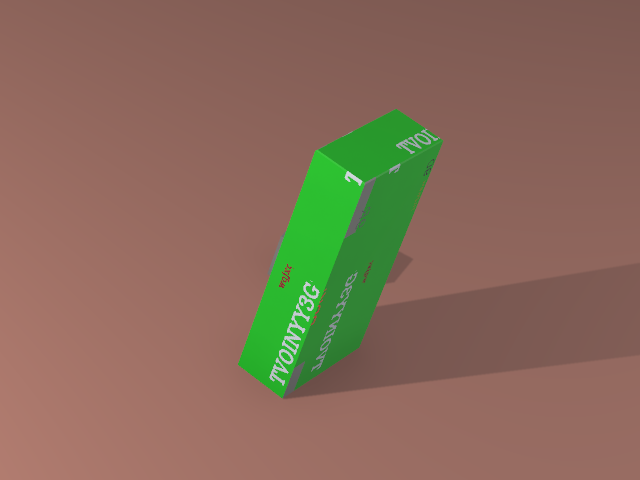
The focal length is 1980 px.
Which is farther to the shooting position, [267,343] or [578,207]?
[578,207]

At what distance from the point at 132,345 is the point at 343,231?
0.573ft

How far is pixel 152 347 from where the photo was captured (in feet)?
4.275

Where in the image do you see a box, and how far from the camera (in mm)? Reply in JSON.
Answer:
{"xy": [338, 250], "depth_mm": 1228}

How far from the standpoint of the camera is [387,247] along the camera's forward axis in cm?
129.5

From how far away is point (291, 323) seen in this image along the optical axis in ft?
4.174

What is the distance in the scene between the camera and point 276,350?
128.8 centimetres

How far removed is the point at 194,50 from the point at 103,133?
16.1 cm

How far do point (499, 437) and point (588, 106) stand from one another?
0.478 meters

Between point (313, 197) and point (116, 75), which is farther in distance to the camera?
point (116, 75)

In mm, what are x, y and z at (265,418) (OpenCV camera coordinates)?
(-35, 115, 1281)

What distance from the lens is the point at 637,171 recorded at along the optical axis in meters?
1.666

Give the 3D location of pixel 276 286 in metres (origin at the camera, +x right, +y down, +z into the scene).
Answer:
(-0.028, 0.030, 1.269)

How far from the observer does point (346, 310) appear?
130.2 cm

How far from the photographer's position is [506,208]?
1.561 metres

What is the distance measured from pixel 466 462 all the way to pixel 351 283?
143 mm

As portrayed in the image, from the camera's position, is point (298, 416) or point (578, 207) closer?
point (298, 416)

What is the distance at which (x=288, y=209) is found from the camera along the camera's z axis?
147.2cm
